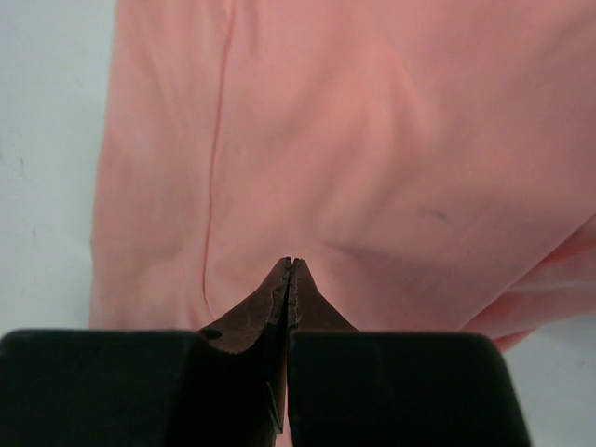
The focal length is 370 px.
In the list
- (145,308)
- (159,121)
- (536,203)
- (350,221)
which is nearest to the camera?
(536,203)

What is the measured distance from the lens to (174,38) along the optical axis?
17.7 centimetres

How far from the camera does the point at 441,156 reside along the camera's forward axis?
0.476ft

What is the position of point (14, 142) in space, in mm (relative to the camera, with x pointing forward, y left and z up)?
(254, 205, 55)

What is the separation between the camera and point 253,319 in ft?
0.278

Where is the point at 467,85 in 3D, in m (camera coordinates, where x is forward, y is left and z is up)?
(0.134, -0.060, 0.051)

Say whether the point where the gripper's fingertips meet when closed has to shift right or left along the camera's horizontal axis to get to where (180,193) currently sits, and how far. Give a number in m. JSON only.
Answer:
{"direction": "left", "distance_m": 0.062}

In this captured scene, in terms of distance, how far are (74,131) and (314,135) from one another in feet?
0.537

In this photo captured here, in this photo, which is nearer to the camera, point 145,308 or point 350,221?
point 350,221

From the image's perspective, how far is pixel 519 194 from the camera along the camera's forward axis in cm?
13.7

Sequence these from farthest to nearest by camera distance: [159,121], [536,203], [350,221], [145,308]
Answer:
[145,308]
[159,121]
[350,221]
[536,203]

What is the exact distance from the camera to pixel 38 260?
282 mm

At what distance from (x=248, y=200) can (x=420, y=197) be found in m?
0.081

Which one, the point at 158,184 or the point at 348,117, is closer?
the point at 348,117

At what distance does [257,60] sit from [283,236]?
7.9 centimetres

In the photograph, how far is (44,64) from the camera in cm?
22.0

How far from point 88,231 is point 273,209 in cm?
15.0

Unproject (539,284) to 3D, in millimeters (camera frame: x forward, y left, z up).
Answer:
(139, -90, -24)

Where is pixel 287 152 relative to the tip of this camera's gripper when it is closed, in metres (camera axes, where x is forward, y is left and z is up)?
(0.017, 0.003, 0.050)

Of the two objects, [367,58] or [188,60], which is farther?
[188,60]

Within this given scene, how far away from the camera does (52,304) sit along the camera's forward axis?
29.1 centimetres

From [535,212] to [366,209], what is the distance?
0.064m

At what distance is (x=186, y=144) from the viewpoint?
18.8cm

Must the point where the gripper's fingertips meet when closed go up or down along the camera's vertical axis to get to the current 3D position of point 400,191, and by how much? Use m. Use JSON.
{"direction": "up", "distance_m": 0.031}

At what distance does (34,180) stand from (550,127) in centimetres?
30.6

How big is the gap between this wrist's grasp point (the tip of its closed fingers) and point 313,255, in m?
0.023

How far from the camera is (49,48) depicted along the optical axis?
21.5cm
